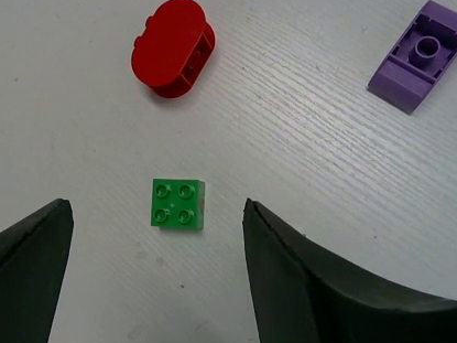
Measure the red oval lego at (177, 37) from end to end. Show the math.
Physical size ≈ 6.2 cm
Endpoints: (150, 87), (196, 4)
Size in pixels = √((196 − 150)² + (87 − 4)²) = 95 px
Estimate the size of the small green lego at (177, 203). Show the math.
Physical size ≈ 3.3 cm
Endpoints: (152, 203), (203, 205)
Size in pixels = √((203 − 152)² + (205 − 203)²) = 51 px
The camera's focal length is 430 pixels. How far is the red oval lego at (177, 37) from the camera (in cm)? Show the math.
Distance from the camera = focal length × physical size ÷ size in pixels = 430 × 6.2 ÷ 95 = 28.1 cm
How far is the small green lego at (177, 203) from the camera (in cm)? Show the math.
Distance from the camera = focal length × physical size ÷ size in pixels = 430 × 3.3 ÷ 51 = 27.8 cm
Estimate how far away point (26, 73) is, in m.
0.352
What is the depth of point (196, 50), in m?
0.288
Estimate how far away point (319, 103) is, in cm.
28.2
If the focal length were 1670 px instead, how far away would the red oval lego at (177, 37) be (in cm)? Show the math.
Distance from the camera = focal length × physical size ÷ size in pixels = 1670 × 6.2 ÷ 95 = 109.0 cm
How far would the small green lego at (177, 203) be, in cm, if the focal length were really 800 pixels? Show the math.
Distance from the camera = focal length × physical size ÷ size in pixels = 800 × 3.3 ÷ 51 = 51.8 cm
